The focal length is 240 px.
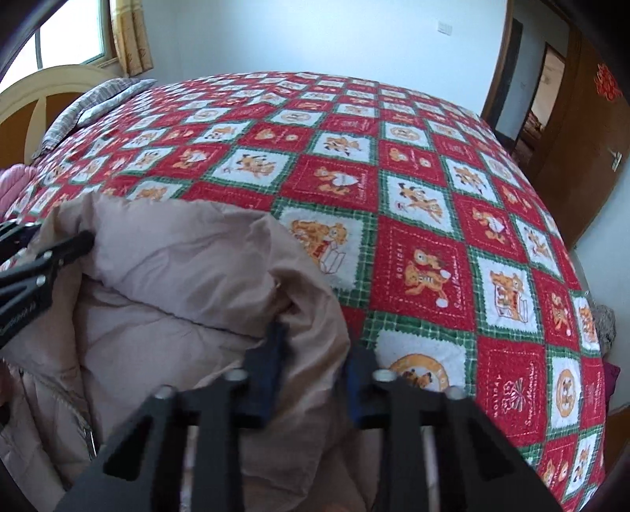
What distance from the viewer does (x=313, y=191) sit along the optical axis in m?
0.234

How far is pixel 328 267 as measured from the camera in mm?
181

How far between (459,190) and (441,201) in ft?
0.171

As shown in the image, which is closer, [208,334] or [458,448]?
[458,448]

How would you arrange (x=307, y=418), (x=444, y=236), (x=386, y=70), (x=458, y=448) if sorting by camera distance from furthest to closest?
(x=386, y=70) → (x=444, y=236) → (x=307, y=418) → (x=458, y=448)

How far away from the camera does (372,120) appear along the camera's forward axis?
1.216ft

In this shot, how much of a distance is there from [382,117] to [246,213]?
15.74 inches

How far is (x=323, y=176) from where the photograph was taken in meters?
0.251

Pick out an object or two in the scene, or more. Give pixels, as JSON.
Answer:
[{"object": "cream headboard", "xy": [43, 99]}]

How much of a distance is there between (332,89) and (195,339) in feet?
2.240

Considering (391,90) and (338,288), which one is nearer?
(338,288)

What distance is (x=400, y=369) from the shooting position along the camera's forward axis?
0.455 feet

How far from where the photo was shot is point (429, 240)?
8.00 inches

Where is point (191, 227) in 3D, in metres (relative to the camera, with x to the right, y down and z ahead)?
(-0.069, -0.025, 0.131)

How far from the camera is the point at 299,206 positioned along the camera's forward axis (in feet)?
0.719

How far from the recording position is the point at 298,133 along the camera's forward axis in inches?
12.64

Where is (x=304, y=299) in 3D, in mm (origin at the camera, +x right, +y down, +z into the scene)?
(-1, 15, 117)

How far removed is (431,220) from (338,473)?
22.9 centimetres
